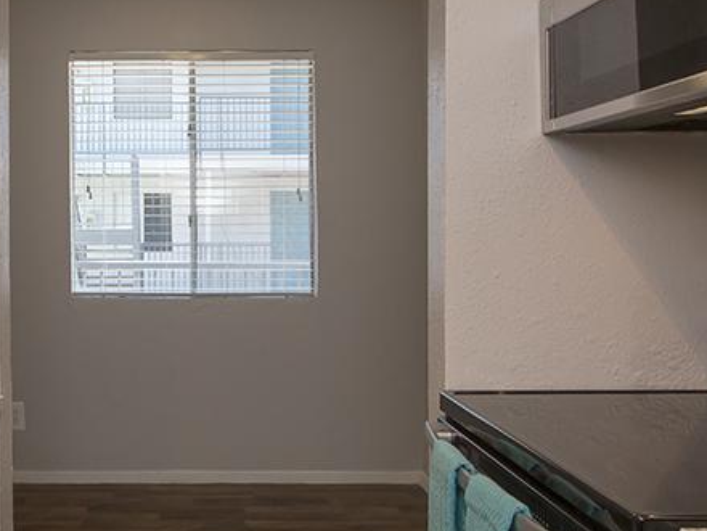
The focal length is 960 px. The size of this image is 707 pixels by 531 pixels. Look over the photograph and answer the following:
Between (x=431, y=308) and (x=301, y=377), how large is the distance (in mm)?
2728

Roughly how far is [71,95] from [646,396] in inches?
133

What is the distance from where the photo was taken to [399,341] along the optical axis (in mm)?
4788

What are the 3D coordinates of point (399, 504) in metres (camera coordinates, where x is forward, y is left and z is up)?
(4.42, -0.18, -1.07)

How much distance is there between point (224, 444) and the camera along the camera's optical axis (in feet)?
15.2

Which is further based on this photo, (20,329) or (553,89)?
(20,329)

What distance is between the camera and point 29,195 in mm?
4463

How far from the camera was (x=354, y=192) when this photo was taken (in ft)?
15.6

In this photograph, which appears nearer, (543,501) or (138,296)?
(543,501)

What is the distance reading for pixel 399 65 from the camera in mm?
4744

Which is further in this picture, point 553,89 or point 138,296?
point 138,296

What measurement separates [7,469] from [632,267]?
1.31 metres

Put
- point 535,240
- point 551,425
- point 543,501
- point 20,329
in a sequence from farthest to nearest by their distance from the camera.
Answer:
point 20,329
point 535,240
point 551,425
point 543,501

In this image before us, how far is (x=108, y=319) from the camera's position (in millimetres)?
4547

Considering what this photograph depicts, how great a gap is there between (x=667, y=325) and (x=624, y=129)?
40cm

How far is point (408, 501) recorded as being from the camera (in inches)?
176

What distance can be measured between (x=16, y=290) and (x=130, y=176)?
0.79m

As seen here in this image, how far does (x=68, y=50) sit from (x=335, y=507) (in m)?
2.49

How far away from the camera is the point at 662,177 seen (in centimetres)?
200

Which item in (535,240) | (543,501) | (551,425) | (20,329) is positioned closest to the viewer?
(543,501)

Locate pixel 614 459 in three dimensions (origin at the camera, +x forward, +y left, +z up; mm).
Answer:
(1368, -334, -258)

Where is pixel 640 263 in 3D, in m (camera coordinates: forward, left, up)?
(1.99, -0.53, 0.00)

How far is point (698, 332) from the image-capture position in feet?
6.63
